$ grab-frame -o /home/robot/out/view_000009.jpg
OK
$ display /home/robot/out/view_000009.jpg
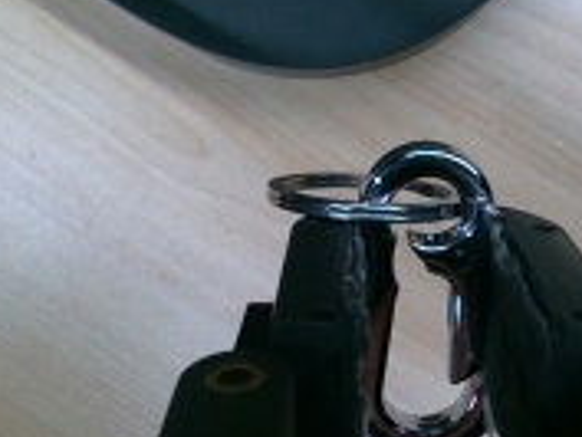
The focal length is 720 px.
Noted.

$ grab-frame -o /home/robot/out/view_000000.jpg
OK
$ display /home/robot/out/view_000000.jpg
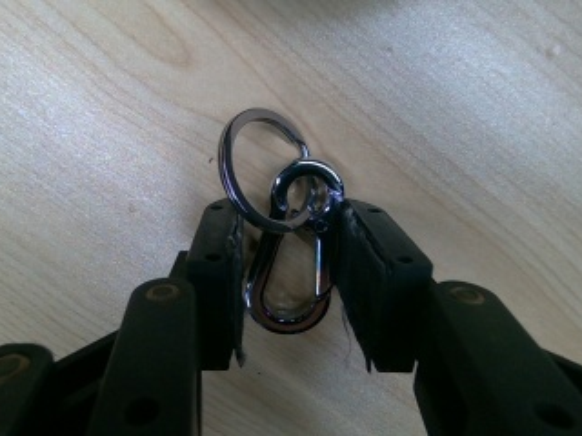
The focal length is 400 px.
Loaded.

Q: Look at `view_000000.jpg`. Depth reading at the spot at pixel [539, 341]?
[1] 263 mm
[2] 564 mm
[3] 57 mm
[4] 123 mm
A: 4
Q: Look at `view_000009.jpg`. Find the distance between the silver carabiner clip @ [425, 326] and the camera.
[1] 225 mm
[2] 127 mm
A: 1
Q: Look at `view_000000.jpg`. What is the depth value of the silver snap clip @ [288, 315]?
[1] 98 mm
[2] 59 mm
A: 1
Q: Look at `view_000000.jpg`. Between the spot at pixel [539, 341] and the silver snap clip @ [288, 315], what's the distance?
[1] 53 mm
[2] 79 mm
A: 2
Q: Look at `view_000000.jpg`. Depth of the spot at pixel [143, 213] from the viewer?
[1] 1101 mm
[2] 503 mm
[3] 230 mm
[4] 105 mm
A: 4
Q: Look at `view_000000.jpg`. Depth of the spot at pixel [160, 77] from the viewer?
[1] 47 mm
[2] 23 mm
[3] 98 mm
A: 3
